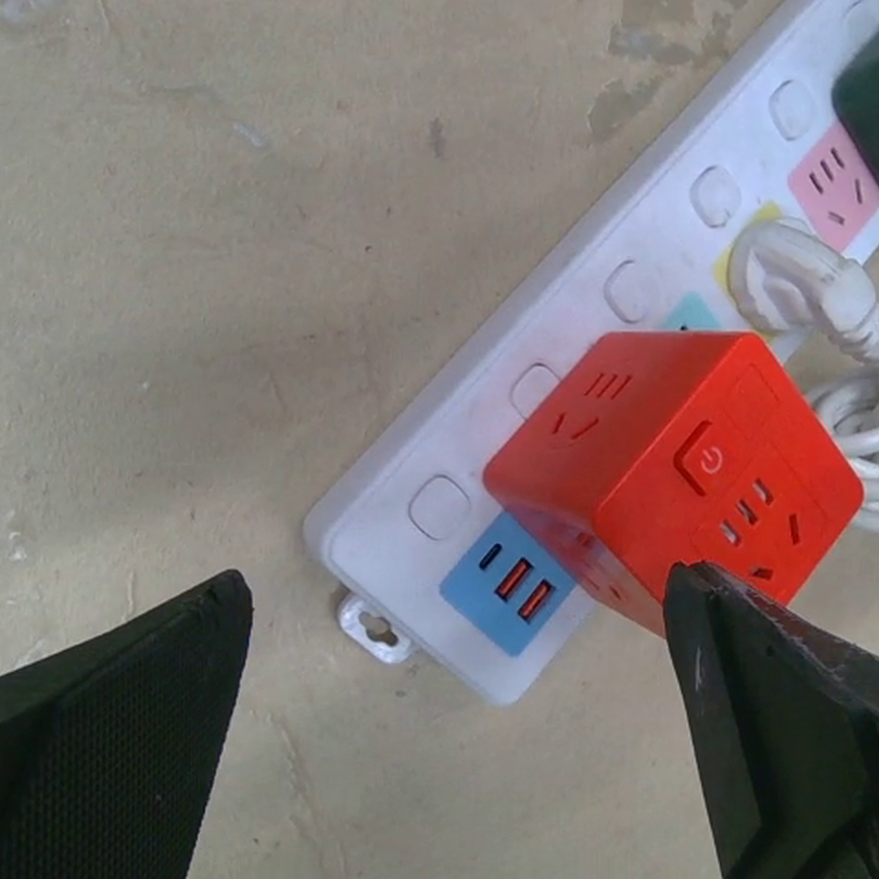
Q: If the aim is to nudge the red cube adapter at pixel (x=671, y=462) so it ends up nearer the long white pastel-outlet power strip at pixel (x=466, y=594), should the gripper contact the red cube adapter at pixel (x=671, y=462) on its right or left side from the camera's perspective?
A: right
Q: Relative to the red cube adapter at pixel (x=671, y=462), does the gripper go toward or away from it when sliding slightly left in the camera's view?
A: away from
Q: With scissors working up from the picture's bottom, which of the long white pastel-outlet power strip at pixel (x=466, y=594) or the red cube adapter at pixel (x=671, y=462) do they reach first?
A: the long white pastel-outlet power strip
